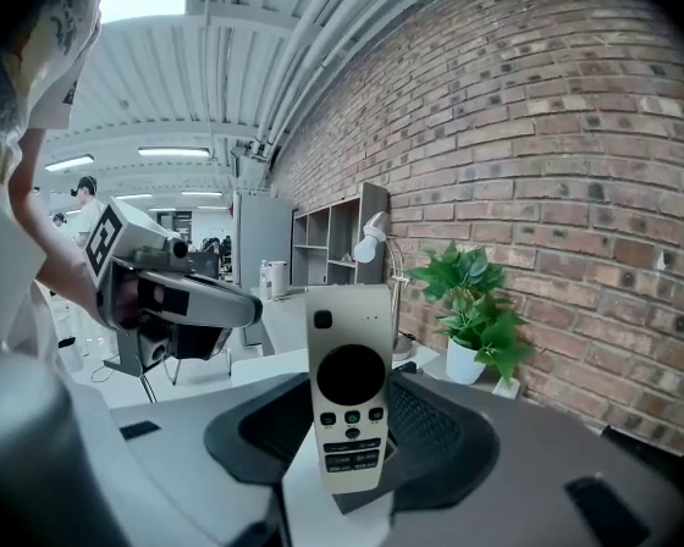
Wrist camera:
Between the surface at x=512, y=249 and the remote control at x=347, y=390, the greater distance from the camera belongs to the surface at x=512, y=249.
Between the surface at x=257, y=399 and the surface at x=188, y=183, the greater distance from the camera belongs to the surface at x=188, y=183.
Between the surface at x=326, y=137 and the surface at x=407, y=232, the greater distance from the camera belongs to the surface at x=326, y=137.
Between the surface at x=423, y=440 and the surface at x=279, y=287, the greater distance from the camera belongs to the surface at x=279, y=287.
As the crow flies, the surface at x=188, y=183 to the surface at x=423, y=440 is five hundred twenty-three centimetres.
